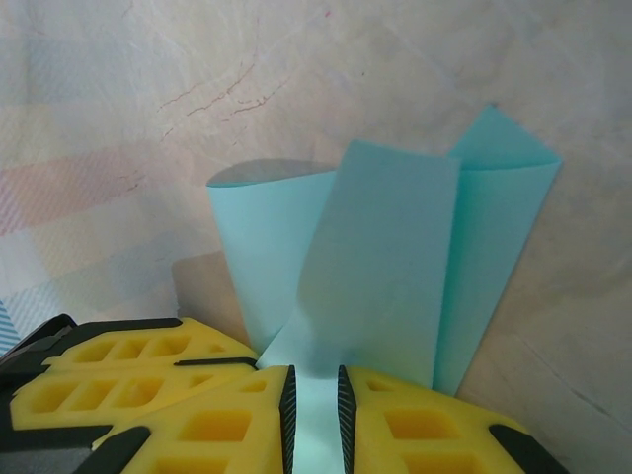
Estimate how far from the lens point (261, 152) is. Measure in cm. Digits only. 8.6
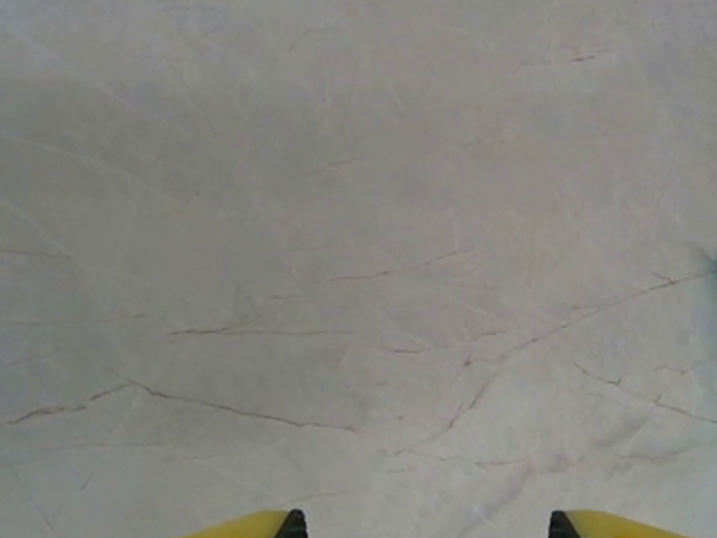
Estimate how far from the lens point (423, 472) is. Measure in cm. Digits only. 19.6
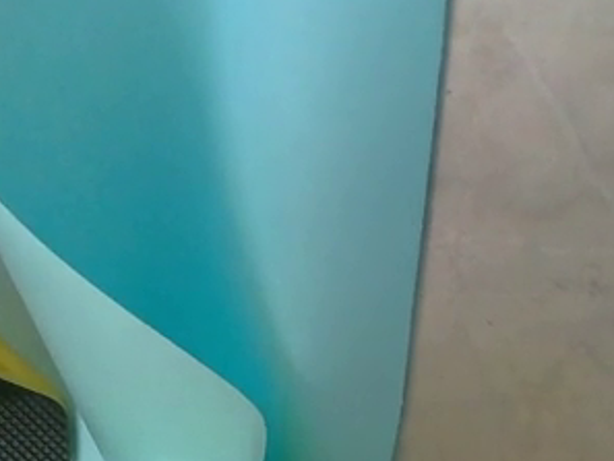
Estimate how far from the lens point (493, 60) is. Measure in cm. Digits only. 7.8
